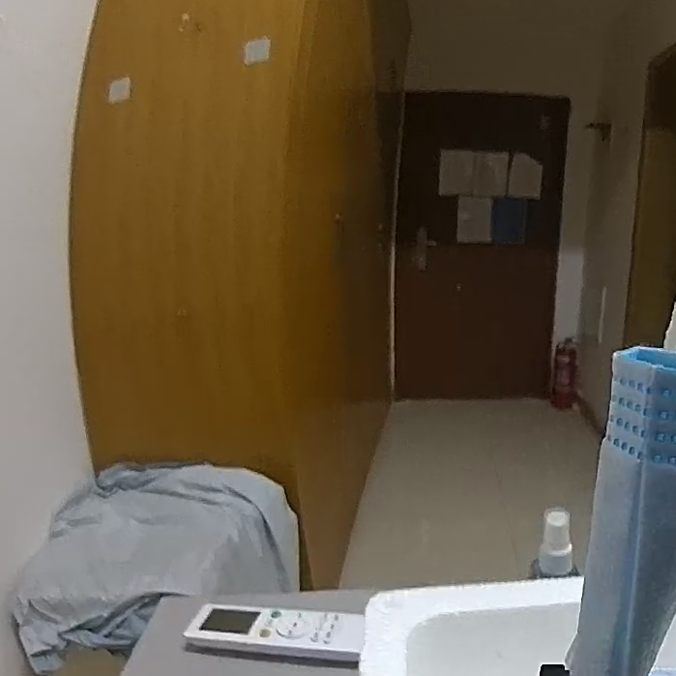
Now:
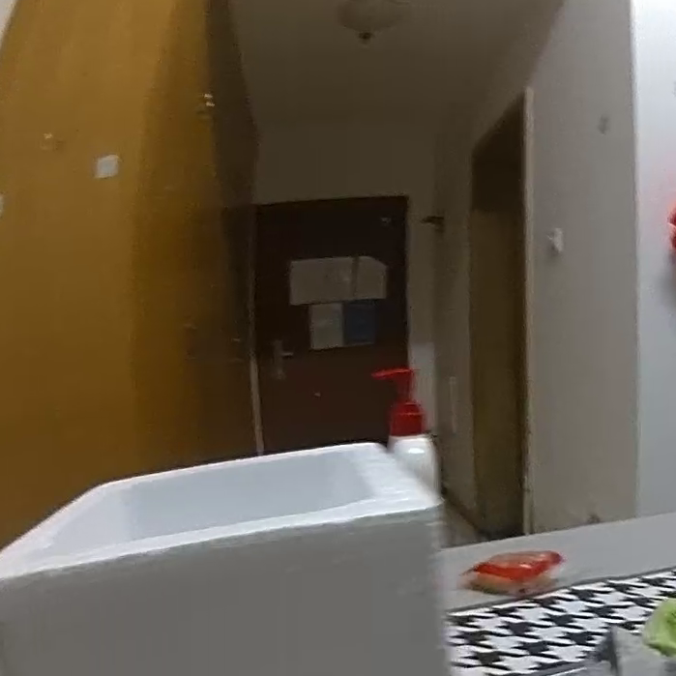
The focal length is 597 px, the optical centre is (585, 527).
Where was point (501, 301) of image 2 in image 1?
[667, 222]
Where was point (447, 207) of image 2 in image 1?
[614, 116]
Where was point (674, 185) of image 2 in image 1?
out of view
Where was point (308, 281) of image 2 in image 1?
[459, 173]
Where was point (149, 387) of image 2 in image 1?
[296, 285]
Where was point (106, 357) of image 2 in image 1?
[251, 253]
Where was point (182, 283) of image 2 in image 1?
[334, 173]
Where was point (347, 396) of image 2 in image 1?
[489, 293]
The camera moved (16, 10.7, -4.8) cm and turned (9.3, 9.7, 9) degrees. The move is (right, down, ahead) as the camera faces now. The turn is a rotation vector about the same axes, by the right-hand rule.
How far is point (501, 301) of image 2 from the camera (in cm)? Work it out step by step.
Same point in image 1: (667, 222)
Lens distortion: too large to triangulate
Depth by eye ≈ 277.7 cm
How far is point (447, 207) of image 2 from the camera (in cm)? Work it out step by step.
Same point in image 1: (614, 116)
Lens distortion: too large to triangulate
Depth by eye ≈ 313.8 cm
